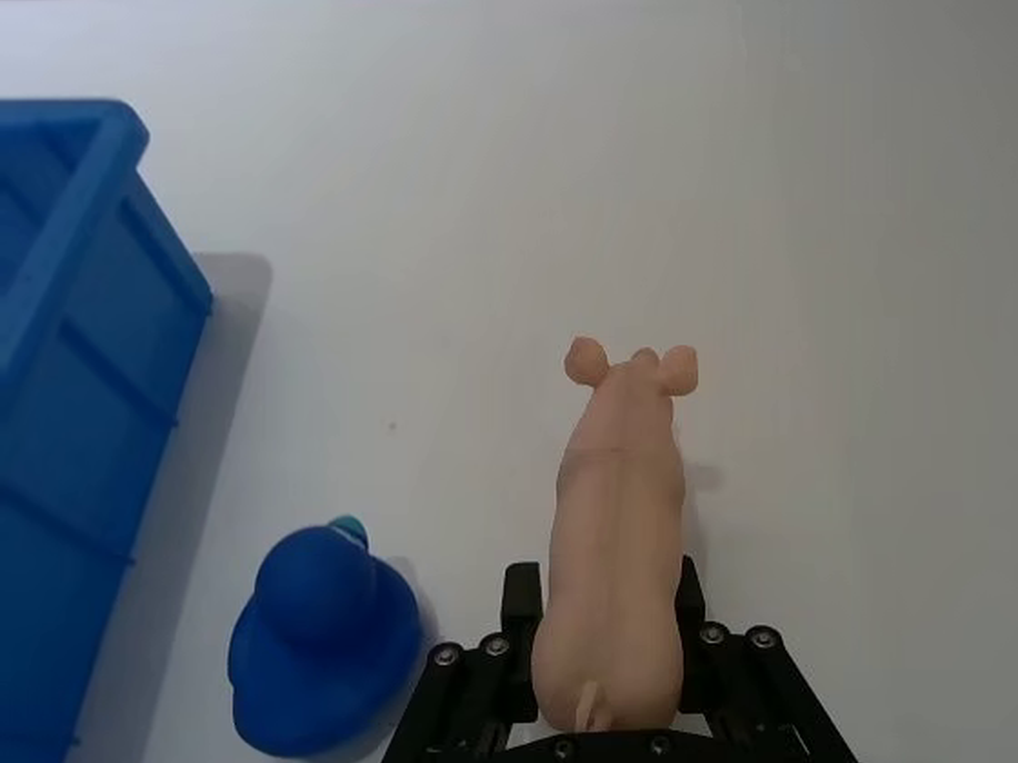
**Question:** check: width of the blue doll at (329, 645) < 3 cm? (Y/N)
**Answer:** N

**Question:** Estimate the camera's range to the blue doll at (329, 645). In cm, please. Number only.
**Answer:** 16.1

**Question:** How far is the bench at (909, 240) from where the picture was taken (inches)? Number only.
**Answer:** 10.7

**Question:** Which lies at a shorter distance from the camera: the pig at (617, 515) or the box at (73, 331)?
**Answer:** pig

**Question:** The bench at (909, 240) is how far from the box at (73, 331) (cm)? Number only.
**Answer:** 27.6

